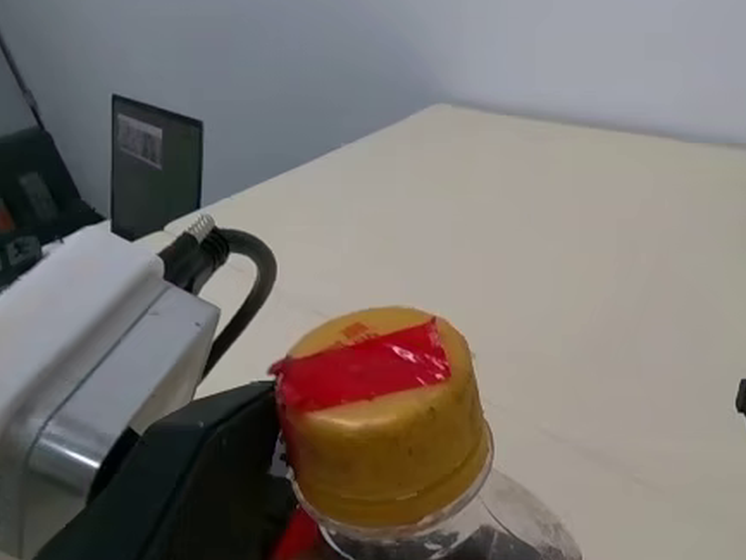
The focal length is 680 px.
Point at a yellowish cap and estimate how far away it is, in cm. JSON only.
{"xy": [385, 460], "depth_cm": 8.5}
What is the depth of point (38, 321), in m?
0.100
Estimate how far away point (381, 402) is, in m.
0.086
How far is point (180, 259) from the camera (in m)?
0.128
